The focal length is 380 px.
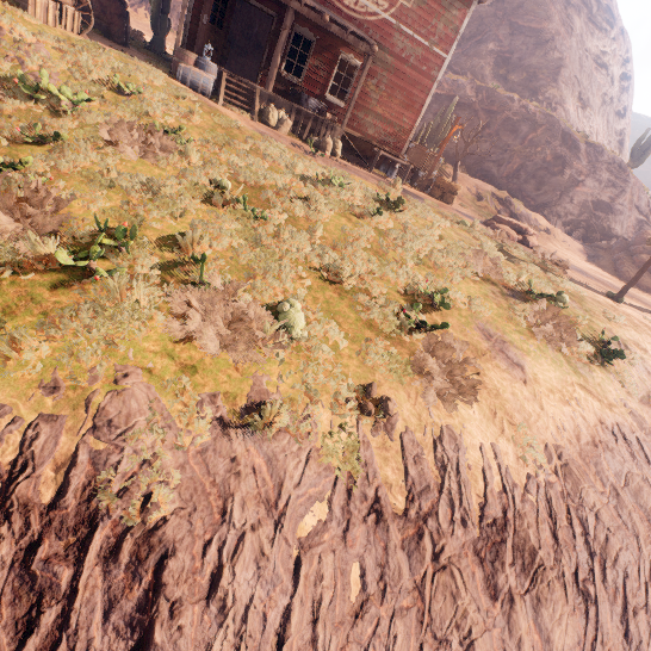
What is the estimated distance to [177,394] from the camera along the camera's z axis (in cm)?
421

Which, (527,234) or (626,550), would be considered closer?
(626,550)

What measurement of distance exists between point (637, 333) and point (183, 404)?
39.4ft

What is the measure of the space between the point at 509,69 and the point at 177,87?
40245mm

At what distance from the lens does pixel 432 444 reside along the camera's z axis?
17.4 feet

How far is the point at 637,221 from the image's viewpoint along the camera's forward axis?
31263 millimetres

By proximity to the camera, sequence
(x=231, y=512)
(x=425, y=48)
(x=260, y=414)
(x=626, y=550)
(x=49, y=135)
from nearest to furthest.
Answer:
(x=231, y=512) → (x=260, y=414) → (x=626, y=550) → (x=49, y=135) → (x=425, y=48)

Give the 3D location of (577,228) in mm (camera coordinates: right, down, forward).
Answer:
(19028, -7283, 29560)

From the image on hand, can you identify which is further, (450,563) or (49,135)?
(49,135)

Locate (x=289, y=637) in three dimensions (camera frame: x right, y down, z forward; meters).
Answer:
(-0.37, 3.17, 3.74)

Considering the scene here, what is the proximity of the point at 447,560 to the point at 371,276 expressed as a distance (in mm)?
4881

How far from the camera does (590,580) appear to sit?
18.0 ft

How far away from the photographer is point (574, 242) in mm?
25480

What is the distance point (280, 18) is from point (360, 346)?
570 inches

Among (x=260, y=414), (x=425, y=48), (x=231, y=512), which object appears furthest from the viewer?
(x=425, y=48)

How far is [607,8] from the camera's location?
44.7 metres

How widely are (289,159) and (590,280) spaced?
551 inches

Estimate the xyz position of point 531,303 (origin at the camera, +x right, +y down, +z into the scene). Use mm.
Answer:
(4896, -508, 9230)

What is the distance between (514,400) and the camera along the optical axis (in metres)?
6.74

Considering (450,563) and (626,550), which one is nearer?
(450,563)

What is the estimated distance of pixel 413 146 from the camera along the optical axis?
60.4ft

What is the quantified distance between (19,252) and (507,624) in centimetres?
755

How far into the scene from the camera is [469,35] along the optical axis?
40.1 m
